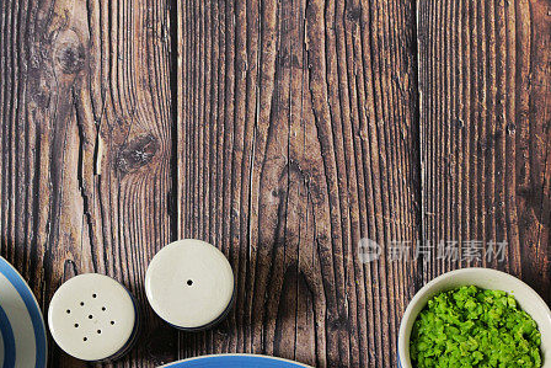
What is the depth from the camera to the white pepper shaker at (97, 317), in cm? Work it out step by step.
Edge pixels: (47, 317), (136, 317)
True span parallel to the image plane: about 5.3 cm
Span in the image = 136 - 47 = 89 px
Focal length: about 1390 px
Distance from the camera = focal length * true span / span in the image = 1390 * 5.3 / 89 = 82.8 cm
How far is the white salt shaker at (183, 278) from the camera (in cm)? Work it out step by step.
Edge pixels: (189, 238), (189, 330)
True span parallel to the image plane: about 5.4 cm
Span in the image = 330 - 238 = 92 px
Distance from the camera = focal length * true span / span in the image = 1390 * 5.4 / 92 = 81.6 cm
